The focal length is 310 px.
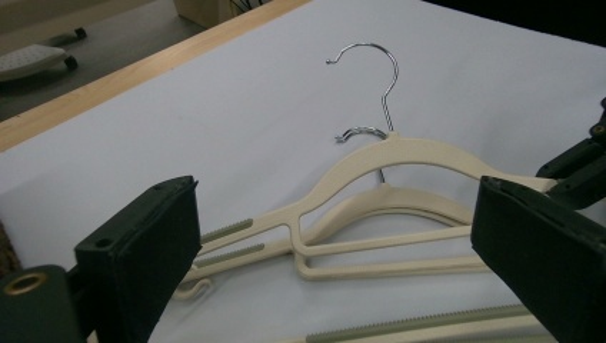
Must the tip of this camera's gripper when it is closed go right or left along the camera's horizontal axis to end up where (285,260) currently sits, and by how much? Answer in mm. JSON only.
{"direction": "left", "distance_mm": 23}

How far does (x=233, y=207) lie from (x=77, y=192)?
0.148 metres

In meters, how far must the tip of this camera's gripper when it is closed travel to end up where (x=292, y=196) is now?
0.158

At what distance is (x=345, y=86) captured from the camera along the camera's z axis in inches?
14.62

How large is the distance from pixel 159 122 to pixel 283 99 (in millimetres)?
140

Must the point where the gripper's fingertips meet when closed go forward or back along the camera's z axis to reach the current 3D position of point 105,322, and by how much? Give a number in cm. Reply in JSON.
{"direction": "back", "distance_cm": 5.4}

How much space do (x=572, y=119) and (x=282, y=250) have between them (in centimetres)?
32.7

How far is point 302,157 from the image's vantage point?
0.981 feet

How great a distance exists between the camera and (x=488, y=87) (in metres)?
0.359

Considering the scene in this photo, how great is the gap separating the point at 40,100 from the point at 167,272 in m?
1.801

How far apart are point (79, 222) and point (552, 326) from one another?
0.312 meters

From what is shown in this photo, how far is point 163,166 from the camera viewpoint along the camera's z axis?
29.8 centimetres

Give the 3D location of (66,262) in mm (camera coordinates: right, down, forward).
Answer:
(-182, 70, 236)

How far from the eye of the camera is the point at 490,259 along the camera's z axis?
88 mm

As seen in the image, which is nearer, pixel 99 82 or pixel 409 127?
pixel 409 127

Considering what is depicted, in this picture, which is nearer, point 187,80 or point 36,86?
point 187,80

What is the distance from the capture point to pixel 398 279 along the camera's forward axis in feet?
0.720

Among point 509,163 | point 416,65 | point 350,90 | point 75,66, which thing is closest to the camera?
point 509,163

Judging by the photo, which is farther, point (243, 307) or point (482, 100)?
point (482, 100)

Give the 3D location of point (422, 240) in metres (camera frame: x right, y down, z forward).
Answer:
(0.090, 0.052, 0.235)

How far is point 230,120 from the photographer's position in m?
0.338

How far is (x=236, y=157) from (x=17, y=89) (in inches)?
70.28

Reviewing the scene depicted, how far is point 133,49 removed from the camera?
1.680 m

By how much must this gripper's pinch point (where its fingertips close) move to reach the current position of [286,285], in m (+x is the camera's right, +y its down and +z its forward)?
(-0.022, 0.073, 0.107)

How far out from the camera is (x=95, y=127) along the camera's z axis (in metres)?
0.339

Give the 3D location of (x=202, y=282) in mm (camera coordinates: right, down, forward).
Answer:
(-72, 79, 221)

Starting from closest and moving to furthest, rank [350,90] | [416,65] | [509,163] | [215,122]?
[509,163], [215,122], [350,90], [416,65]
